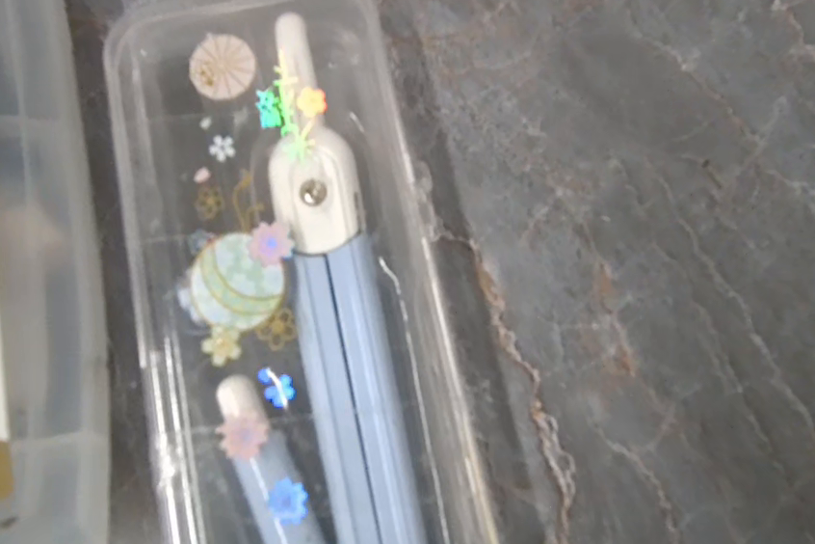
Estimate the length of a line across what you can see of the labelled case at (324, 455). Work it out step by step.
Physical size ≈ 5.4 cm
Edges: (156, 483), (471, 431)
Apparent size = √((471 − 156)² + (483 − 431)²) = 319 px
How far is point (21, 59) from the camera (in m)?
0.111
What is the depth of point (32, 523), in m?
0.088
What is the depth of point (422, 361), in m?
0.115
